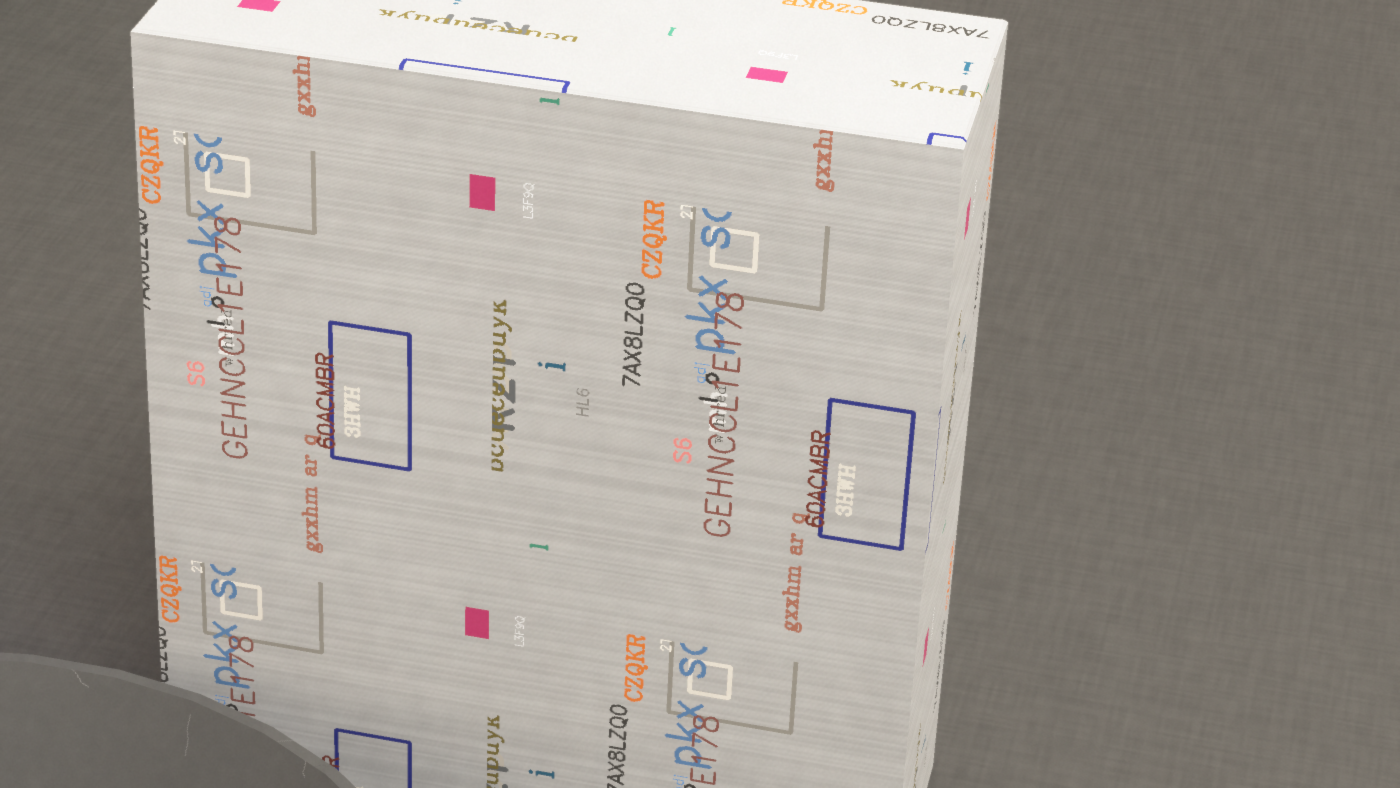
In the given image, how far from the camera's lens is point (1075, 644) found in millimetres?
875

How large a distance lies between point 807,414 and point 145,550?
0.819 feet

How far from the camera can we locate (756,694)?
0.75 metres

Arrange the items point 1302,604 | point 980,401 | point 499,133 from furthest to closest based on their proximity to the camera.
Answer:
point 980,401 > point 1302,604 > point 499,133

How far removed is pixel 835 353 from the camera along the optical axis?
2.306ft

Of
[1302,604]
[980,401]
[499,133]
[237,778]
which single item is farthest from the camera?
[980,401]

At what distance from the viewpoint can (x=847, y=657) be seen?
2.432ft

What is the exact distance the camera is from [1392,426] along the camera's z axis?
0.97m

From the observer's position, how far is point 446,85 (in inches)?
27.20

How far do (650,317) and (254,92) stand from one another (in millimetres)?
94

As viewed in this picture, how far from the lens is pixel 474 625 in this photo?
76.0cm

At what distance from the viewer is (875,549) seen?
72.5 centimetres

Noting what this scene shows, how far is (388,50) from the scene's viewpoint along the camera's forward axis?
0.70 meters

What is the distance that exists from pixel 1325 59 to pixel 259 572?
1.782ft

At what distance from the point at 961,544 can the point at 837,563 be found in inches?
7.38

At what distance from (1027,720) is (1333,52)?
41.6 cm

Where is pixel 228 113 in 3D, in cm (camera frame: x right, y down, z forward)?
(-9.8, -5.8, 70.6)

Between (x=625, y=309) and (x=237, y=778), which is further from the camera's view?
(x=237, y=778)

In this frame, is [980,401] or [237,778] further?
[980,401]

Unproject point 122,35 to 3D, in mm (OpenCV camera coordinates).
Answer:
(-196, -122, 1153)

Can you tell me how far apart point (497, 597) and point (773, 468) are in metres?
0.07

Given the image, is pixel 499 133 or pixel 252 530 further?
pixel 252 530

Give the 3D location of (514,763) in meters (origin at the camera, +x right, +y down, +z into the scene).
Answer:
(-0.042, 0.084, 0.777)
